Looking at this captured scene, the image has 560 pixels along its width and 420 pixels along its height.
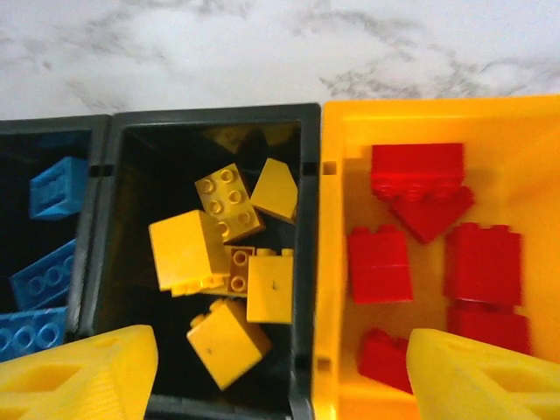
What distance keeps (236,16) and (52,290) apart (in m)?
0.256

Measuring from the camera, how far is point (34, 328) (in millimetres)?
220

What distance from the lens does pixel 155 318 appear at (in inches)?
8.78

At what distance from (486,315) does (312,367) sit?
0.327 feet

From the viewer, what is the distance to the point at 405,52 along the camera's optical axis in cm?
24.9

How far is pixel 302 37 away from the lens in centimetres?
26.8

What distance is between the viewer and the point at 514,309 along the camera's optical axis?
0.181m

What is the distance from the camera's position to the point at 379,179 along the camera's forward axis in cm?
19.2

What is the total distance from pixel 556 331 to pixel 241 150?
0.188 metres

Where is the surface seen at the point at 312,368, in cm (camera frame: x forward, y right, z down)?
(14.9, 1.4, 6.8)

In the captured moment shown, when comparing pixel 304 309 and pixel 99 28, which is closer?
pixel 304 309

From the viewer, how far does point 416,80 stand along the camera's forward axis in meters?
0.244

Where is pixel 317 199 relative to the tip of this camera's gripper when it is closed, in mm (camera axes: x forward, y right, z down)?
(70, 17, -42)

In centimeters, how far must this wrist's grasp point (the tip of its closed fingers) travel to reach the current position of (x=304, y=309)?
6.3

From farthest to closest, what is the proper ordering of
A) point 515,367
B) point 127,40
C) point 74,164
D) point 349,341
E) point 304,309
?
point 127,40
point 74,164
point 349,341
point 304,309
point 515,367

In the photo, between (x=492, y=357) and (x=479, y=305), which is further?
(x=479, y=305)

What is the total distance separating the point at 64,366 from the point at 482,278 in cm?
19.0

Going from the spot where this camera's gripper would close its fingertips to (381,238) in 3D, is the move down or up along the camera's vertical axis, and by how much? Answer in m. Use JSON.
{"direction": "up", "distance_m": 0.021}

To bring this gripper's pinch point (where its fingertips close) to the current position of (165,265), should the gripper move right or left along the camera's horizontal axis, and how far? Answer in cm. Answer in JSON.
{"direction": "left", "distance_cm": 6.5}

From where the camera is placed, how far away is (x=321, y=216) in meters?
0.160

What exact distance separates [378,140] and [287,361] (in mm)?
148

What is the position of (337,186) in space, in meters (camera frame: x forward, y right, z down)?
(0.161, 0.027, -0.012)

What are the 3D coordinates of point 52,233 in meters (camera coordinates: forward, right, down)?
(0.275, -0.183, 0.016)

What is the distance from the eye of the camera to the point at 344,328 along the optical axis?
0.704 ft

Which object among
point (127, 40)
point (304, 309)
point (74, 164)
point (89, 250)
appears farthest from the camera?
point (127, 40)

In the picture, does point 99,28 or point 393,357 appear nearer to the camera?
point 393,357

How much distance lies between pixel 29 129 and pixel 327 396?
0.224 metres
